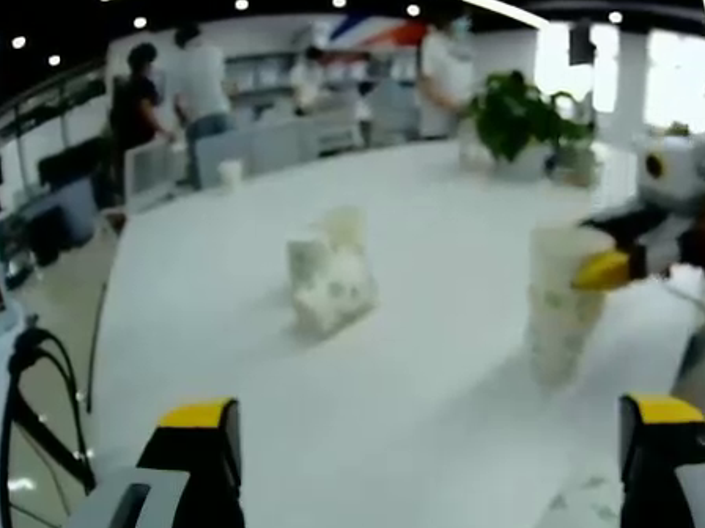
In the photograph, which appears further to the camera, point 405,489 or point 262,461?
point 262,461

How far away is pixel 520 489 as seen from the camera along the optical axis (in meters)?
0.19

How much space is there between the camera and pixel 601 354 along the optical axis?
0.931ft

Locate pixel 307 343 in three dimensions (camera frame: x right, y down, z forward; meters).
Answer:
(-0.053, 0.089, 0.372)

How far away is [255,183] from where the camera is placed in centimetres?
105.7

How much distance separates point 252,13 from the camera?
3.84 m

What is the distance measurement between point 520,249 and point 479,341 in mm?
247

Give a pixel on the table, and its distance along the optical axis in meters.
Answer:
[403,423], 0.266 meters

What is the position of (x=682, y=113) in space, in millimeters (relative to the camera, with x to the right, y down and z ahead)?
(4543, -2222, 2635)

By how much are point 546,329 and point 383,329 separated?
0.19m

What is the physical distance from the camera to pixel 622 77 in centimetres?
325.2

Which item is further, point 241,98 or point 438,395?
point 241,98

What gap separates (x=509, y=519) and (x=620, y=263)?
211 millimetres

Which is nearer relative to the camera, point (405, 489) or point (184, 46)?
point (405, 489)

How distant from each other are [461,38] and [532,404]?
1.84m

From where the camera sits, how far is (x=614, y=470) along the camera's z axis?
0.17 meters

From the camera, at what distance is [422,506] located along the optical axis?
7.71 inches

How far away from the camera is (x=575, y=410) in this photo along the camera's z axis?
0.770 feet
